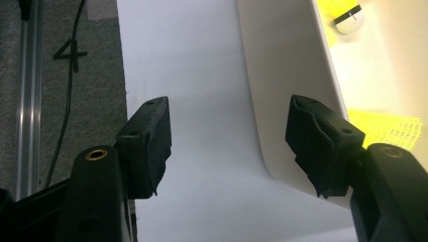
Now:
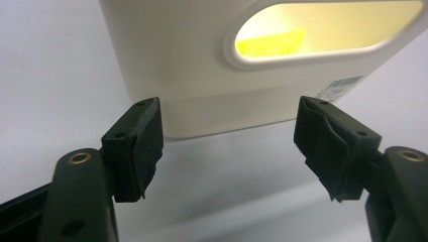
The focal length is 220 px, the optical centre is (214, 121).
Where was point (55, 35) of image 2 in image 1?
[191, 75]
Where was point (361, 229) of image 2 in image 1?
out of view
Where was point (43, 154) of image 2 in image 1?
[202, 183]
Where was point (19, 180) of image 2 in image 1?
[192, 200]
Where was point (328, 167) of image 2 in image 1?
on the gripper
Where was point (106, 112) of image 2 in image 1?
[237, 152]
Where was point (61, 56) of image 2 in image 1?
[199, 98]
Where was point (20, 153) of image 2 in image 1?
[188, 181]
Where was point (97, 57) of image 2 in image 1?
[225, 99]
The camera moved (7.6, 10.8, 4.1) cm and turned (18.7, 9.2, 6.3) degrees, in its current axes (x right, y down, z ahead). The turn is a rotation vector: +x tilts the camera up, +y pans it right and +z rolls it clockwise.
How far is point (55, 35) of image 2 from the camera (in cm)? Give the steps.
In image 1: (191, 75)
Lens distortion: small
Without the rotation = (191, 75) rotated by (-18.7, -9.2, -6.3) degrees = (154, 152)
Parallax in y = 152 - 35 = 117 px
Pixels from centre = 152 - 121 = 31 px
Depth = (focal length * move down - pixels from centre * move ahead) / parallax = (220 * 10.8 - 31 * 4.1) / 117 = (2376 - 127.1) / 117 = 2248.9 / 117 = 19.2 cm
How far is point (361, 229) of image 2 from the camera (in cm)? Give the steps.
In image 1: out of view, so can't triangulate
Depth by eye: about 15.2 cm
